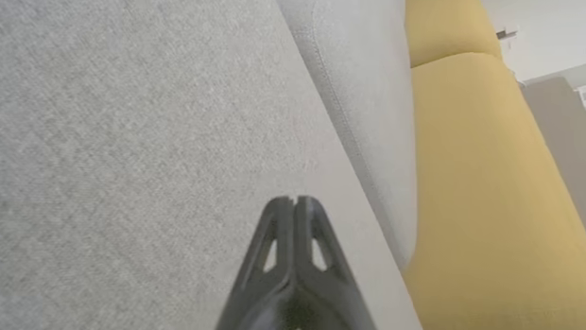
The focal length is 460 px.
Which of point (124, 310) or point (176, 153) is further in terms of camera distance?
point (176, 153)

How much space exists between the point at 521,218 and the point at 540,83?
1177 millimetres

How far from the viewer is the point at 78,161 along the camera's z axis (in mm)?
164

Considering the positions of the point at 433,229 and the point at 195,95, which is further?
the point at 433,229

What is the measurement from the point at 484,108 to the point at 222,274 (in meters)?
1.31

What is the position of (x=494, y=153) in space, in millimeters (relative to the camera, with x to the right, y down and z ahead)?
(514, -29, 1177)

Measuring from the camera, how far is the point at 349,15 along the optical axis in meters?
0.80

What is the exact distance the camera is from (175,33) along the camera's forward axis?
0.23 metres

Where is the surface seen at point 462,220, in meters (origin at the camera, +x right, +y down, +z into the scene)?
(0.378, 0.124, 1.029)

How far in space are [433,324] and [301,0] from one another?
0.64 m

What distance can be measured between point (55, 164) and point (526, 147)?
1235 mm

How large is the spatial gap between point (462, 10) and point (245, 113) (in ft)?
6.37

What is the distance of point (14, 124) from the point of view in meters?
0.15

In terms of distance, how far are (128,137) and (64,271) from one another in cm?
6.0

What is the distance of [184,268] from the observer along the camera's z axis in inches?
7.88

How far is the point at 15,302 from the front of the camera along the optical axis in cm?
13.5

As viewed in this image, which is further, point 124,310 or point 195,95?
point 195,95

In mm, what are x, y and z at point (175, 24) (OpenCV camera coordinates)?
(-60, -72, 236)

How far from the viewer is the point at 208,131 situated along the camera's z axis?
0.24 metres

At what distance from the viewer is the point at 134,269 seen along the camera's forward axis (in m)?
0.18

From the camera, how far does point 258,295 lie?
2.94 inches

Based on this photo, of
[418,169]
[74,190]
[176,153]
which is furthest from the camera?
[418,169]

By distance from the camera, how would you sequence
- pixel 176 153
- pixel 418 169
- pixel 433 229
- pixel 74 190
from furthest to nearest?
1. pixel 418 169
2. pixel 433 229
3. pixel 176 153
4. pixel 74 190
